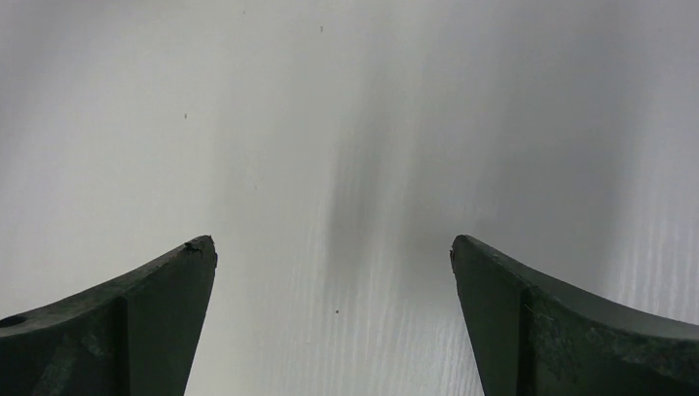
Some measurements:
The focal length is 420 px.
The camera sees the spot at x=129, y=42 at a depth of 33.0 cm.
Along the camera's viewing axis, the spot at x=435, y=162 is 24.0 cm out.
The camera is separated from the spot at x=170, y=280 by 11.1 cm.
